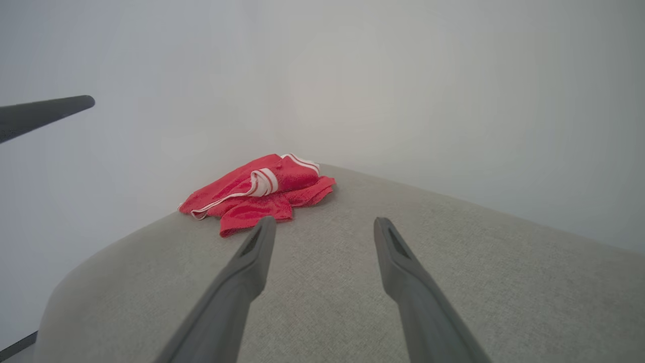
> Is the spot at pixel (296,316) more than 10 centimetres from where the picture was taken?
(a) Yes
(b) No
a
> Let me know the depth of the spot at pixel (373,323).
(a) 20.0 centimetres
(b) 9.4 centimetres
a
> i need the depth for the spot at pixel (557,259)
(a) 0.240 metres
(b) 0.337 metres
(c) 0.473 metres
a
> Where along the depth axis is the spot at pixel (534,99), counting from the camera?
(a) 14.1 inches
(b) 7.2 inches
a
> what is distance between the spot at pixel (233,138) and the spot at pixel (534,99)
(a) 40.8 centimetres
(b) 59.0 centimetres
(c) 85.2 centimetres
c
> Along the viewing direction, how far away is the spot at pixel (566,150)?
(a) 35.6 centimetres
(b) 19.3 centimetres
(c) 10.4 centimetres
a
